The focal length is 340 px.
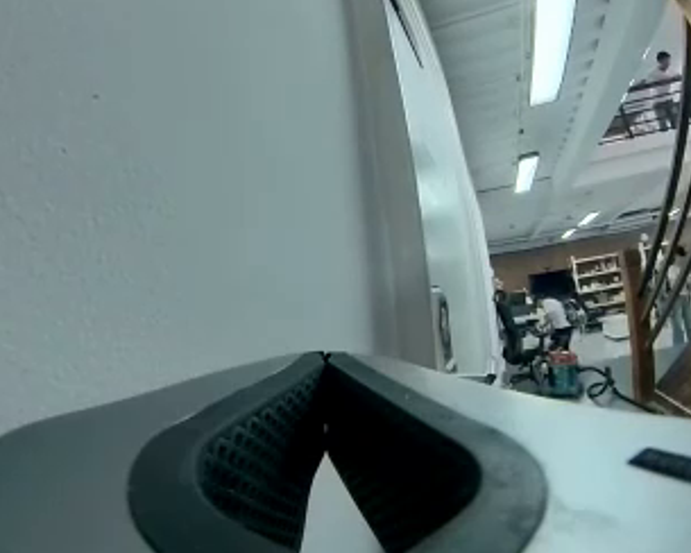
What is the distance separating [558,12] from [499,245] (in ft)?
13.000

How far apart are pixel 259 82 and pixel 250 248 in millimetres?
82

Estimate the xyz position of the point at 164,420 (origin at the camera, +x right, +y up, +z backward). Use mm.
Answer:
(-41, -36, -75)

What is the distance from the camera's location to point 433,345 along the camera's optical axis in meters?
0.278

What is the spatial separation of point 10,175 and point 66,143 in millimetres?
17

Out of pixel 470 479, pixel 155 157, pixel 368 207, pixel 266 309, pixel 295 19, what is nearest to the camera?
pixel 470 479

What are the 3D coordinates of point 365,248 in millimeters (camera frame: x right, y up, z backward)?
(15, 20, -249)

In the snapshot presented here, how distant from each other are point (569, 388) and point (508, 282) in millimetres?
1850

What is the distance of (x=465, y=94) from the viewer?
2415 millimetres

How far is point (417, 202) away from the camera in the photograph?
0.285 metres

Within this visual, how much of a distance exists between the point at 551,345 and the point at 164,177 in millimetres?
4702

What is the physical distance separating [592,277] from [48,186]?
5.814 metres

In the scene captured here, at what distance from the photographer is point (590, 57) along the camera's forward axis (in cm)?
198.5

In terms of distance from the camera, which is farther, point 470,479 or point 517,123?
point 517,123

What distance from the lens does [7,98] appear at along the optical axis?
1.95 inches

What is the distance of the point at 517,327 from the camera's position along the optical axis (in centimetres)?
403.3

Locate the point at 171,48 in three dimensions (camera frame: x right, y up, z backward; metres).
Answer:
(-0.062, 0.078, -0.094)

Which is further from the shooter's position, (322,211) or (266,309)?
(322,211)

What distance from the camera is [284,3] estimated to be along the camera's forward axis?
0.168 metres

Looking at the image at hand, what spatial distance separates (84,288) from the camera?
7.2 centimetres

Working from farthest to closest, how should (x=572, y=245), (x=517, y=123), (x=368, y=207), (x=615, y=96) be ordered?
(x=572, y=245) > (x=517, y=123) > (x=615, y=96) > (x=368, y=207)

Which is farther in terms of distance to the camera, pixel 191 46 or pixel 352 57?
pixel 352 57

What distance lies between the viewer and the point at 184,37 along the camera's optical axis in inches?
3.89
